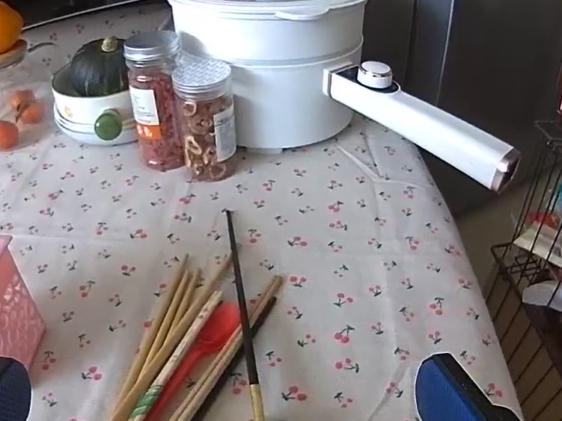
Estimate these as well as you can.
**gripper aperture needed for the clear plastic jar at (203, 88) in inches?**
2.2 in.

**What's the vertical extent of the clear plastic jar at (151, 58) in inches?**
5.8 in.

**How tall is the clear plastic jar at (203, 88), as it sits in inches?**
4.7 in.

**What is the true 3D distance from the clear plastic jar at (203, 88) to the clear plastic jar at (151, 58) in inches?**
2.5 in.

